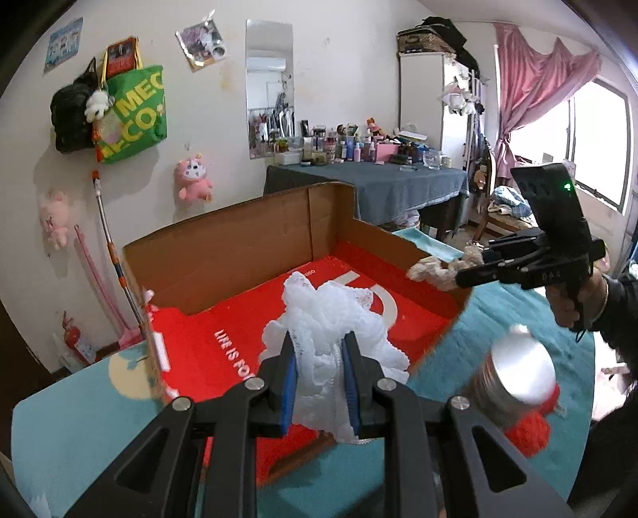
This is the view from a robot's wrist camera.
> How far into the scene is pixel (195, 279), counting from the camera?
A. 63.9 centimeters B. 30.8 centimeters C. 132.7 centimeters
B. 30.8 centimeters
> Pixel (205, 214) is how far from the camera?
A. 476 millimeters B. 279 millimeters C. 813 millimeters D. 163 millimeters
B. 279 millimeters
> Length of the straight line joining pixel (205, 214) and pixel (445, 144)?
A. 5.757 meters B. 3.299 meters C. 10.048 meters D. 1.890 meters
D. 1.890 meters
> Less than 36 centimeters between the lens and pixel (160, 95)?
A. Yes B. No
B. No
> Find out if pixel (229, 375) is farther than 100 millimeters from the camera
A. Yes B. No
A. Yes
